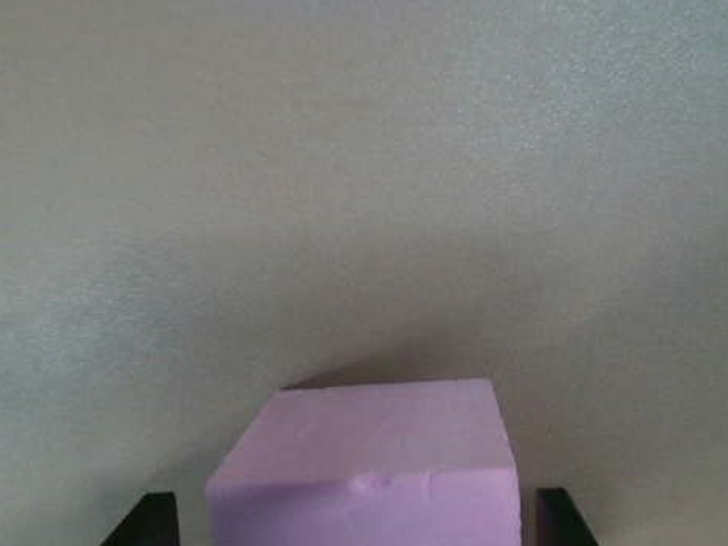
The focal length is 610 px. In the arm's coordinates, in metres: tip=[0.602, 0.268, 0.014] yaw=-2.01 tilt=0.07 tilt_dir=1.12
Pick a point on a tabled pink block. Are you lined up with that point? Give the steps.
Tabled pink block: pixel (371, 526)
Spot straight below the gripper: (358, 497)
Error right in the image: about 0.008 m
Error up in the image: about 0.017 m, after correcting for the viewing angle (in raw pixels, the point is below the landing spot)
Image right, in the arm's axes = (cos(yaw), sin(yaw)) = (cos(-2.01), sin(-2.01)) = (-0.425, -0.905)
Image up, in the arm's axes = (-sin(yaw), cos(yaw)) = (0.905, -0.425)
Move = error right * image right + error up * image up = 0.008 * (-0.425, -0.905) + 0.017 * (0.905, -0.425) = (0.012, -0.014) m
Target = tip + move = (0.602, 0.268) + (0.012, -0.014) = (0.614, 0.254) m
Length of the move = sqrt(0.012^2 + (-0.014)^2) = 0.018 m
Lined up (within 0.02 m)? 0.018 < 0.02, so yes
